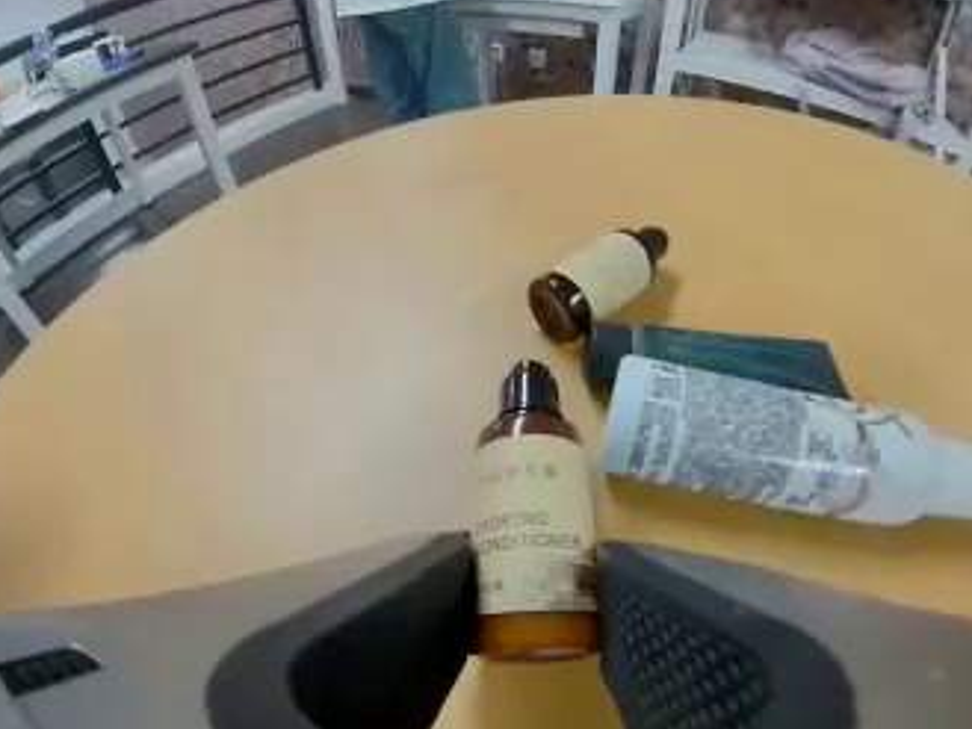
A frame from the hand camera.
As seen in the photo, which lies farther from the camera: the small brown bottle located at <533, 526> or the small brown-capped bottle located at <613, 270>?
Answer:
the small brown-capped bottle
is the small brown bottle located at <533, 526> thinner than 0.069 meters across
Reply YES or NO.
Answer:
YES
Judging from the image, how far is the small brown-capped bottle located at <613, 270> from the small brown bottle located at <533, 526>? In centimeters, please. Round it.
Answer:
about 12 centimeters
